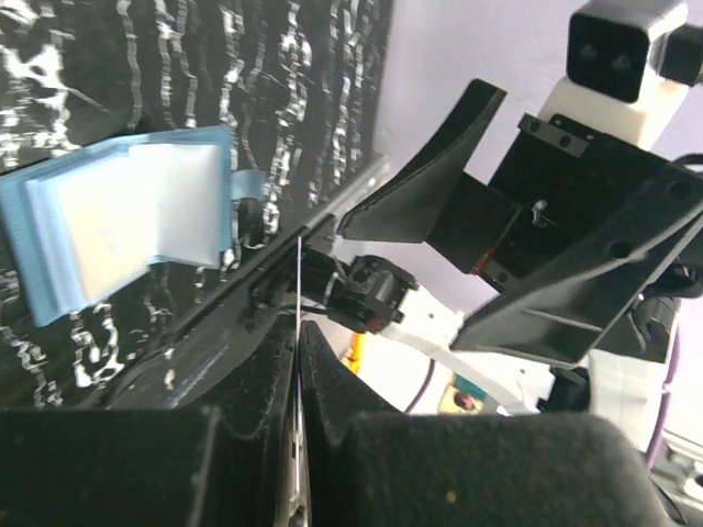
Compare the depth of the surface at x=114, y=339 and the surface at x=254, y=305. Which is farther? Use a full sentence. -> Between the surface at x=114, y=339 and the surface at x=254, y=305, the greater distance from the camera belongs to the surface at x=254, y=305.
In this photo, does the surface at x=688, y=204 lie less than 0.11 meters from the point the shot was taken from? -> No.
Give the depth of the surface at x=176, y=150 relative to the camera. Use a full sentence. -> The surface at x=176, y=150 has a depth from the camera of 0.306 meters.
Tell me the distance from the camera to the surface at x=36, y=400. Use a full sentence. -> From the lens, the surface at x=36, y=400 is about 0.304 meters away.
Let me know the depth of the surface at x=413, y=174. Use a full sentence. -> The image puts the surface at x=413, y=174 at a depth of 0.268 meters.
